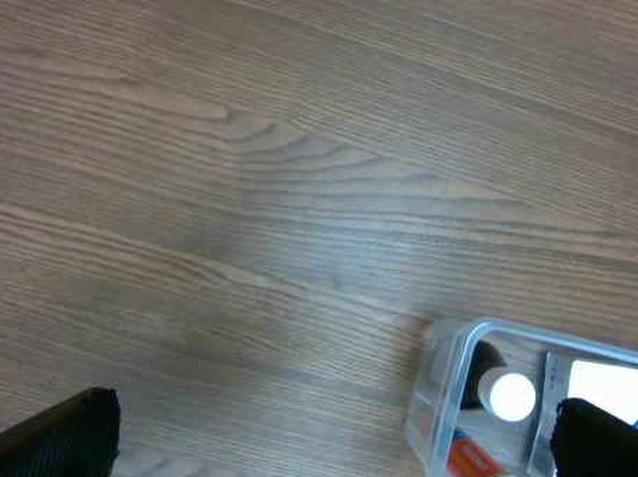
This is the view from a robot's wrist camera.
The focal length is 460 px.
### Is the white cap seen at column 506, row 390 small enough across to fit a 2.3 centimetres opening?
No

